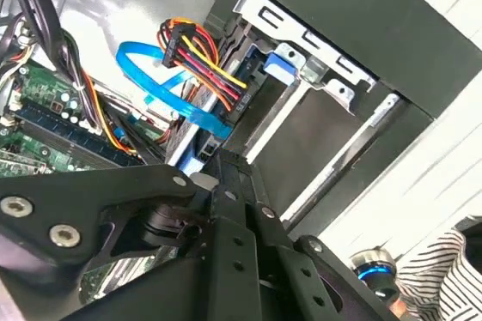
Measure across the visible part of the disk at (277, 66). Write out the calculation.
Actual span ≈ 1.9 cm
Edges: (266, 59), (296, 79)
Span in the image = √((296 − 266)² + (79 − 59)²) = 36 px
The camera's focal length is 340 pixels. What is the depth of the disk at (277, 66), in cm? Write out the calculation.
Distance = focal length × actual span / span in the image = 340 × 1.9 / 36 = 17.9 cm
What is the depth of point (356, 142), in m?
0.197
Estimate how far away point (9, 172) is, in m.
0.374
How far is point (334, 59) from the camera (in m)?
0.168
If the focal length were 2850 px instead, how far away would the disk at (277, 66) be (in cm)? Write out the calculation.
Distance = focal length × actual span / span in the image = 2850 × 1.9 / 36 = 150.4 cm
